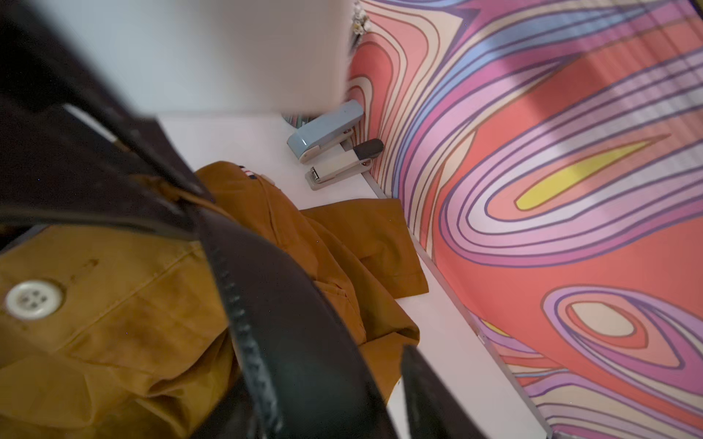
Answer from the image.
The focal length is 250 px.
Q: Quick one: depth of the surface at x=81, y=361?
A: 117 mm
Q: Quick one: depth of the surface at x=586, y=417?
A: 442 mm
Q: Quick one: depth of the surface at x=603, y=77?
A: 264 mm
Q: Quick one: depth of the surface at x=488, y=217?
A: 411 mm
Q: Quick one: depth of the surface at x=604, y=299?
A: 350 mm
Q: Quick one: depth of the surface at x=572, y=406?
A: 453 mm
